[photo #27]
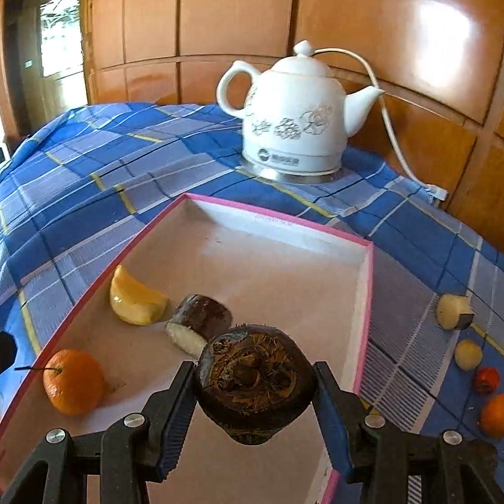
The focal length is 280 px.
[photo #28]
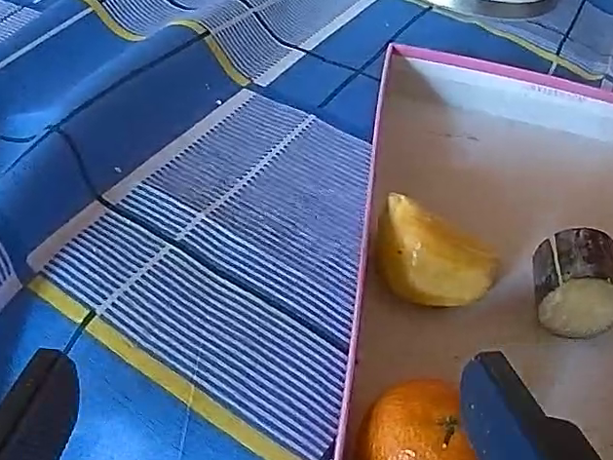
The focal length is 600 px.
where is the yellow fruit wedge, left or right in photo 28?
Right.
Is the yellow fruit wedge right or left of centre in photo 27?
Left.
